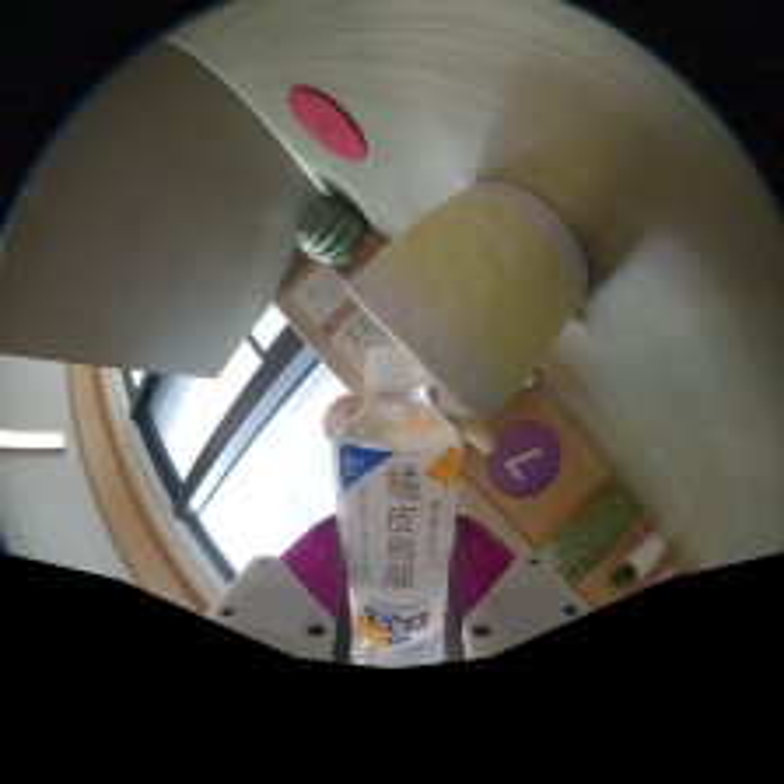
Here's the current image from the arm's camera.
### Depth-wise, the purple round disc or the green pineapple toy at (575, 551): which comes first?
green pineapple toy

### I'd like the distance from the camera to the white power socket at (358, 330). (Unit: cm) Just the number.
47.4

